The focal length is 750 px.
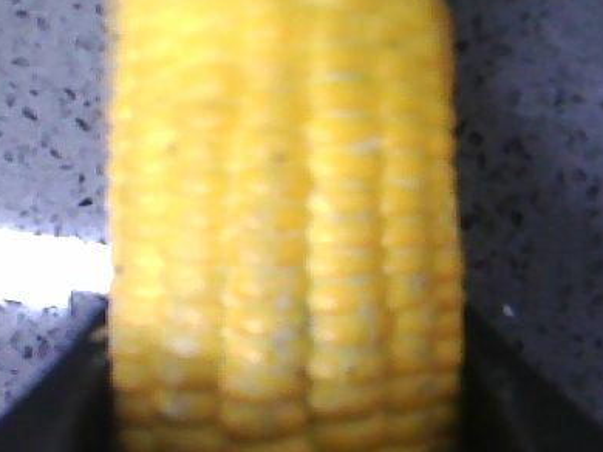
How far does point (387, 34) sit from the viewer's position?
0.084m

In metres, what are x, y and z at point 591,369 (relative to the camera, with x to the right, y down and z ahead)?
(0.048, 0.023, 0.131)

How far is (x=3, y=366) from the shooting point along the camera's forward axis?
137mm

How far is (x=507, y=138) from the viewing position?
12.7 cm

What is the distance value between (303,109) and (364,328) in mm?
25

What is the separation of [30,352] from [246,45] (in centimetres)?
8.1

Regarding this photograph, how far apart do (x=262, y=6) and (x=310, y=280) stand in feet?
0.100

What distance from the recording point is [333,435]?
0.279ft

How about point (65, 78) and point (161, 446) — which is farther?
point (65, 78)

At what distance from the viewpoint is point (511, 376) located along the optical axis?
90mm

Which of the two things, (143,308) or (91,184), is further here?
(91,184)

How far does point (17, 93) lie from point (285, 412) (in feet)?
0.262

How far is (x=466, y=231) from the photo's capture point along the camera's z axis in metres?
0.129

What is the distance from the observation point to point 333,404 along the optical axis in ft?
0.276

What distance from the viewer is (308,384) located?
84 millimetres

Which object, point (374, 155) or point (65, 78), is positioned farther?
point (65, 78)

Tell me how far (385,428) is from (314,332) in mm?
13

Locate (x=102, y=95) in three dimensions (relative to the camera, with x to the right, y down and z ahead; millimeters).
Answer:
(-35, -23, 129)

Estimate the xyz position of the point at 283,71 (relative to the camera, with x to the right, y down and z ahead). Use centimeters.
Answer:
(-0.2, -1.7, 8.1)

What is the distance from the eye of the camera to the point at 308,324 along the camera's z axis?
0.274 feet
